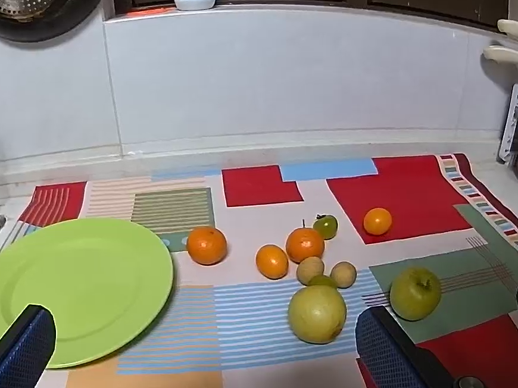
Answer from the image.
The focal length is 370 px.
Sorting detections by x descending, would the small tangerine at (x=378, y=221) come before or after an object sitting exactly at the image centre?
before

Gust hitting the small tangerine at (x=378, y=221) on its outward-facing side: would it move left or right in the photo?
left

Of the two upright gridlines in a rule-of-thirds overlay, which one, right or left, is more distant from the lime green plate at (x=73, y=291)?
right

